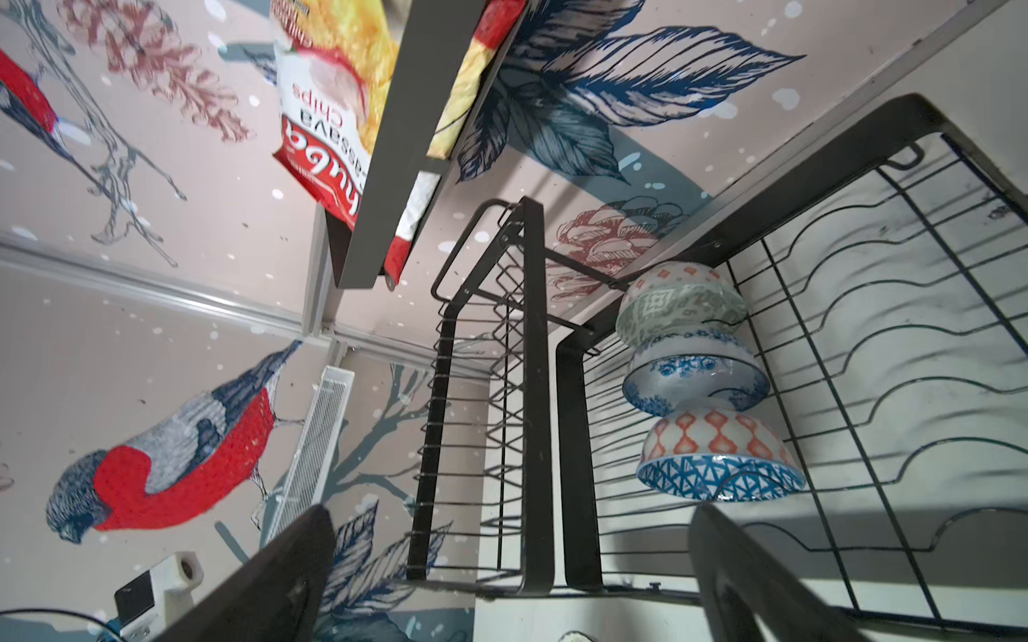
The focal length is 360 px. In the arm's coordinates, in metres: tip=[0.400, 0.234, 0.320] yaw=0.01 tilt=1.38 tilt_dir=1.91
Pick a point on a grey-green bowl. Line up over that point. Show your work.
Grey-green bowl: at (681, 311)
Spot straight below the gripper: (940, 589)
Error right in the image ~ -0.035 m
Error up in the image ~ 0.188 m
Image right, in the arm's axes = (cos(yaw), sin(yaw)) = (cos(0.01), sin(0.01)) = (1.000, 0.010)
Image up, in the arm's axes = (-sin(yaw), cos(yaw)) = (-0.010, 1.000)
Move = error right * image right + error up * image up = -0.035 * (1.000, 0.010) + 0.188 * (-0.010, 1.000) = (-0.037, 0.188) m
Goal = tip + move = (0.400, 0.234) + (-0.037, 0.188) = (0.363, 0.422) m
Length of the move = sqrt((-0.037)**2 + 0.188**2) = 0.192 m
Lined up before the move (within 0.02 m)? 0.192 >= 0.02, so no
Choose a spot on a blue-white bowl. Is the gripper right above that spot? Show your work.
Blue-white bowl: at (695, 377)
Spot straight below the gripper: (940, 589)
Error right in the image ~ -0.073 m
Error up in the image ~ 0.162 m
Image right, in the arm's axes = (cos(yaw), sin(yaw)) = (cos(0.01), sin(0.01)) = (1.000, 0.010)
Image up, in the arm's axes = (-sin(yaw), cos(yaw)) = (-0.010, 1.000)
Move = error right * image right + error up * image up = -0.073 * (1.000, 0.010) + 0.162 * (-0.010, 1.000) = (-0.075, 0.161) m
Goal = tip + move = (0.400, 0.234) + (-0.075, 0.161) = (0.325, 0.395) m
Length of the move = sqrt((-0.075)**2 + 0.161**2) = 0.178 m
Lined up (within 0.02 m)? 0.178 >= 0.02, so no
